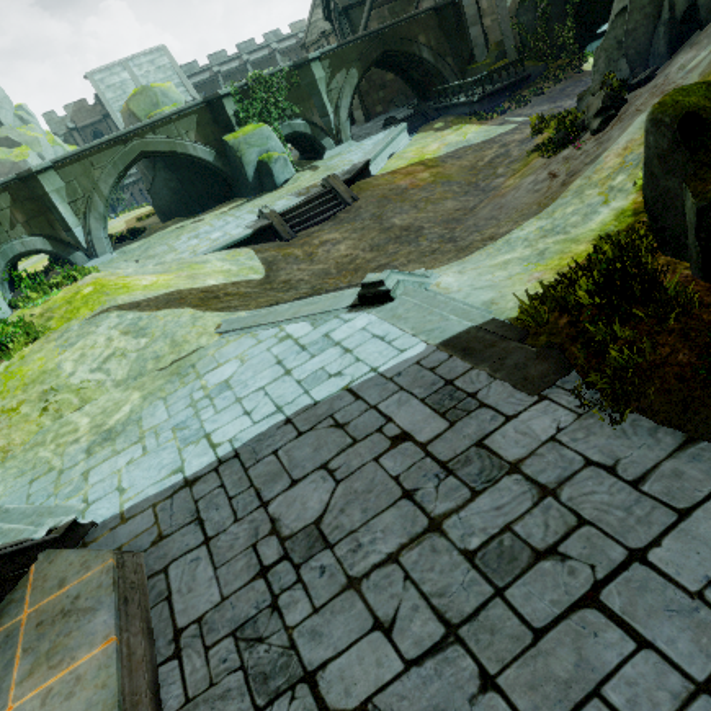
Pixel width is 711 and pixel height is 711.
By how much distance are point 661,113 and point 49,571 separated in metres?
8.74

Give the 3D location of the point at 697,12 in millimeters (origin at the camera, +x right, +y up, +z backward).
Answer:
(8283, 8321, -12421)

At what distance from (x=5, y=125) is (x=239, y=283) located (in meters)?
49.6

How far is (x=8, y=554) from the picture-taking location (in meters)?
6.01

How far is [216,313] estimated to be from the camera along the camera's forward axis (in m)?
12.4

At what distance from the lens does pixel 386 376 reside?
7295mm

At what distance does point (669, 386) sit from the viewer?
194 inches

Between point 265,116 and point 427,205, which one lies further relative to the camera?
point 265,116

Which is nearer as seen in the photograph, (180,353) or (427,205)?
(180,353)

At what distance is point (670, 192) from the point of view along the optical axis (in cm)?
650

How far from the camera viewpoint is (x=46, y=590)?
5.63 meters

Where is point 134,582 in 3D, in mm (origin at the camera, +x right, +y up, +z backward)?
(-2314, -2385, -5568)

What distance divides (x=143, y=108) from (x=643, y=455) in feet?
100

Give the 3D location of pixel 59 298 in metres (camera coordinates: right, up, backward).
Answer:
(-8.79, 1.70, -15.75)

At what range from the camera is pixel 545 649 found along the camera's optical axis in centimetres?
356

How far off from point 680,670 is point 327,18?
43.5m

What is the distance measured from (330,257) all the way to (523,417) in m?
11.9

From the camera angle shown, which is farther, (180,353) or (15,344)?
(15,344)

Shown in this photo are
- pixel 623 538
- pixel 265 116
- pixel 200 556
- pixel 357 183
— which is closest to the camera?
pixel 623 538

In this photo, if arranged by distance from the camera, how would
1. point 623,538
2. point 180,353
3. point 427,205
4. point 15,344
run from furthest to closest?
point 427,205 > point 15,344 > point 180,353 > point 623,538

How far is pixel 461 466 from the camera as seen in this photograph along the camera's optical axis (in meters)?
5.31

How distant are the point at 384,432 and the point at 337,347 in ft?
8.83

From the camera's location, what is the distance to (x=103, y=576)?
5.49 meters
